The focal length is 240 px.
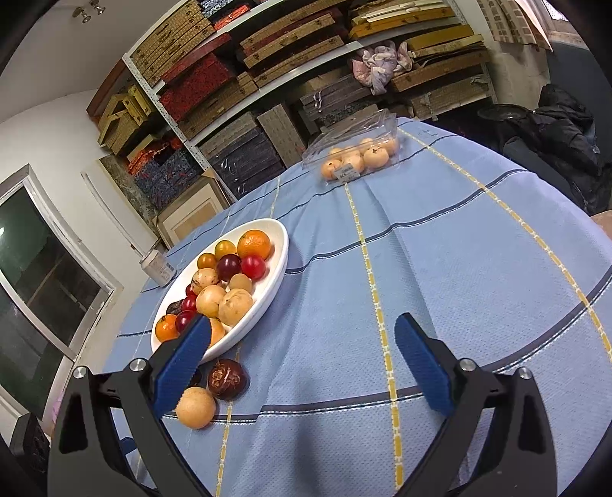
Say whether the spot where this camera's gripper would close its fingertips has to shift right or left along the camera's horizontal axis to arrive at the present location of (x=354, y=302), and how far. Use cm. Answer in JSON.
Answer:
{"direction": "right", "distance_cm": 4.6}

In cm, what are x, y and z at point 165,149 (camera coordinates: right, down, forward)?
(-105.4, -79.0, 146.6)

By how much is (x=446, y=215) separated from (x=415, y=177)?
101mm

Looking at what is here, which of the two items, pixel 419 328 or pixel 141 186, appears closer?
pixel 419 328

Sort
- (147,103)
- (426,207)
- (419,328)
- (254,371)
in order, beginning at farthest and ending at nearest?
(147,103) → (426,207) → (254,371) → (419,328)

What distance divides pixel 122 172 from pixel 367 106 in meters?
1.779

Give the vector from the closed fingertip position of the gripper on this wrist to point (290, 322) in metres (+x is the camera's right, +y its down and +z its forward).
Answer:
(-0.013, 0.034, 0.100)

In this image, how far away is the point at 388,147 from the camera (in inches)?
13.84

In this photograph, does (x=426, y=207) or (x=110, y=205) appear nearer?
(x=426, y=207)

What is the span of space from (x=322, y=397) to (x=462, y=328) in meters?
0.113

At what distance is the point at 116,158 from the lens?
129.8cm

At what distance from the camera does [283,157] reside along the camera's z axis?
4.396 ft

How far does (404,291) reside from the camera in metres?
0.182

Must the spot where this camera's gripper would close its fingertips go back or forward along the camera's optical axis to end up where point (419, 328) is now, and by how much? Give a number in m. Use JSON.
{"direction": "back", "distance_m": 0.036}

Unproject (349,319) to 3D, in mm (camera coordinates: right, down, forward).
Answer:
(40, 58, 194)

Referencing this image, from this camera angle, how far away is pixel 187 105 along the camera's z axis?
1.011 meters

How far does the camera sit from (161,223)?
1.492 meters

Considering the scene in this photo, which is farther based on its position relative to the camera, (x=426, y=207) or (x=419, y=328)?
(x=426, y=207)

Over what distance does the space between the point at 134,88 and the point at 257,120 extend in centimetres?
98.5

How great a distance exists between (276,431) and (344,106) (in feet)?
4.465

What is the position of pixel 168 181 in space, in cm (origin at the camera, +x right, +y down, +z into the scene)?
(-97.8, -51.2, 145.8)

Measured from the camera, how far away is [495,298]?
0.125m

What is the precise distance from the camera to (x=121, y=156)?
52.82 inches

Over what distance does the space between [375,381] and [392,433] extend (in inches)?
1.66

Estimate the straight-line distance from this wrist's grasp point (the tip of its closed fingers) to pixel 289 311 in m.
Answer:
0.115

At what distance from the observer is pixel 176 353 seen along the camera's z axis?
0.252ft

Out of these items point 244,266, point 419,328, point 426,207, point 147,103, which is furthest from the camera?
point 147,103
